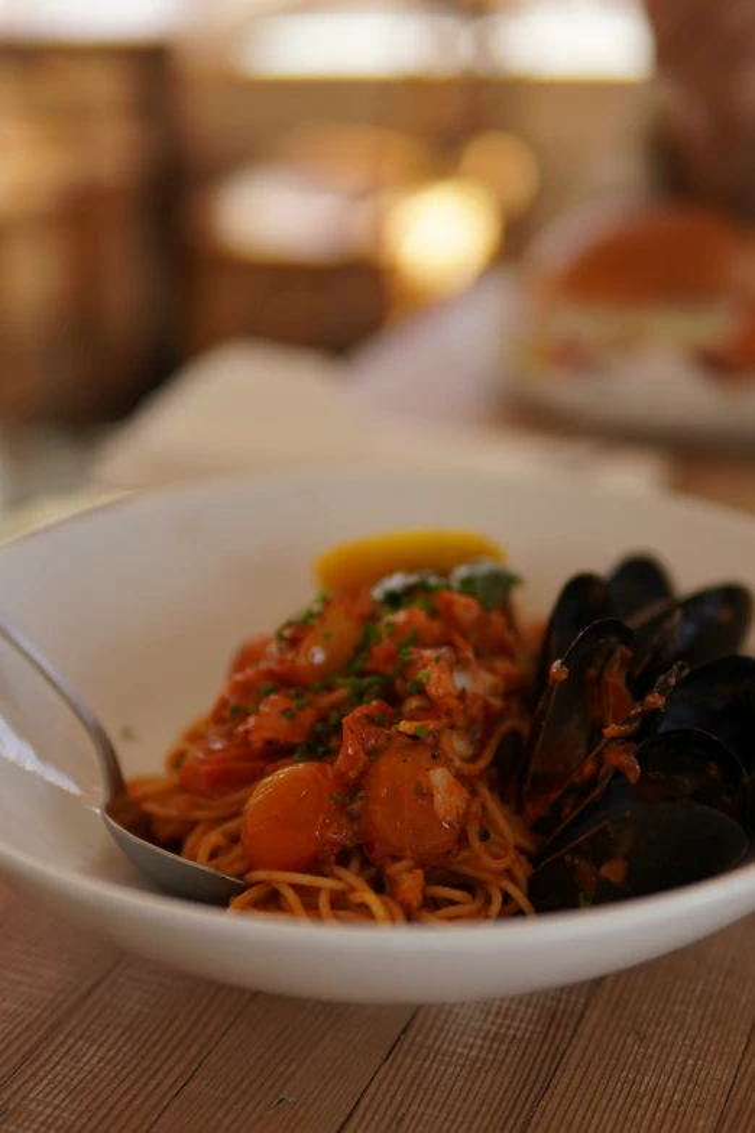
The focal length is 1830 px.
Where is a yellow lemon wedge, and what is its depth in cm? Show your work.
Pixel: (399, 556)
Endpoints: (316, 569), (495, 543)
Size in pixels = sqrt((495 - 316)**2 + (569 - 543)**2) = 181 px
Physical size ~ 6.5 cm
Distance from the camera = focal length * physical size / size in pixels = 1830 * 6.5 / 181 = 65.7 cm
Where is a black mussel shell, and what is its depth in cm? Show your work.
Pixel: (651, 828)
Endpoints: (532, 903), (741, 767)
Size in pixels = sqrt((741 - 532)**2 + (903 - 767)**2) = 249 px
Physical size ~ 7.0 cm
Distance from the camera = focal length * physical size / size in pixels = 1830 * 7.0 / 249 = 51.4 cm
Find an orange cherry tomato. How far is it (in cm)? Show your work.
Pixel: (405, 808)
Endpoints: (394, 744), (417, 864)
Size in pixels = sqrt((417 - 394)**2 + (864 - 744)**2) = 122 px
Physical size ~ 3.6 cm
Distance from the camera = focal length * physical size / size in pixels = 1830 * 3.6 / 122 = 54.0 cm
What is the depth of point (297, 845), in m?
0.545
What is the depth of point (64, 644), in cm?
64.9
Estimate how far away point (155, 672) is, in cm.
67.1
